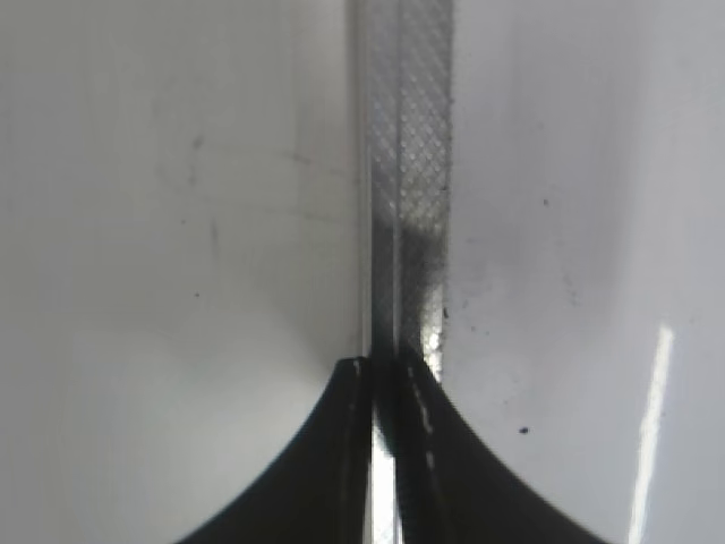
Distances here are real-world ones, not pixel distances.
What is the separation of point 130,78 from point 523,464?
0.382 ft

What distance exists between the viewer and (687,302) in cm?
12.4

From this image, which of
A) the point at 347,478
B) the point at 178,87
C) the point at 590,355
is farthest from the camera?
the point at 590,355

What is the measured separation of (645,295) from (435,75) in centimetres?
6.6

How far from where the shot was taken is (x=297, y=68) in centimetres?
10.4

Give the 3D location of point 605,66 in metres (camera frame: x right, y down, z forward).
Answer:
(0.048, -0.037, 0.110)

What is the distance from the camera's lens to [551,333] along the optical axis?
0.122 m

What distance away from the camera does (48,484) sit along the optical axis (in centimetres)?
12.0

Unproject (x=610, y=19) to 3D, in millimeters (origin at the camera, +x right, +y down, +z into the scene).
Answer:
(47, -45, 108)

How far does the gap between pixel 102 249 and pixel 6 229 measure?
0.017 meters

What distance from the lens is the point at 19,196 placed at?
105 mm

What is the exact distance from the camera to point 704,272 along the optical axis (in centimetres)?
12.3

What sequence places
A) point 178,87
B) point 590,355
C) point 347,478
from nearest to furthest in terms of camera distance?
point 347,478
point 178,87
point 590,355

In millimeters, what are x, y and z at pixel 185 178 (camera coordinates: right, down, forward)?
(-34, -14, 107)

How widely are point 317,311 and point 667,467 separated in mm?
93

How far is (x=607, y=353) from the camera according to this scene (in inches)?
4.89

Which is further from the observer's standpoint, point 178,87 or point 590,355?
point 590,355

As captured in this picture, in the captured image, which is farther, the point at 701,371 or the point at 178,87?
the point at 701,371

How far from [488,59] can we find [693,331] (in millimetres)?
76

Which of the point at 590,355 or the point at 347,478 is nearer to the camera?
the point at 347,478

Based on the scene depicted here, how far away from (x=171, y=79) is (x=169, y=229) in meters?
0.028

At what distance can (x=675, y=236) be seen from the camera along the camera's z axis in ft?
0.394

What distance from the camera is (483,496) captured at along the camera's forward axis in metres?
0.071
